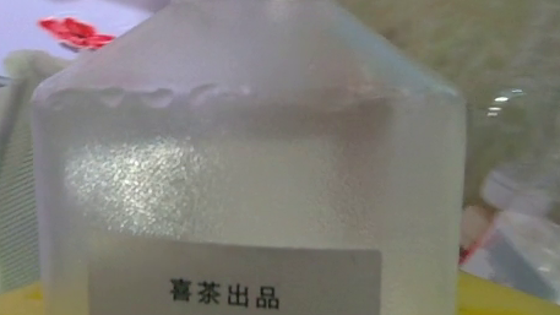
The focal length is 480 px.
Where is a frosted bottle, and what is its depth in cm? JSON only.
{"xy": [254, 197], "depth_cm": 5.4}
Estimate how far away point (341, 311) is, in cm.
5.3
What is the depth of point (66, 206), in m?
0.060
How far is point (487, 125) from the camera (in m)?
0.288
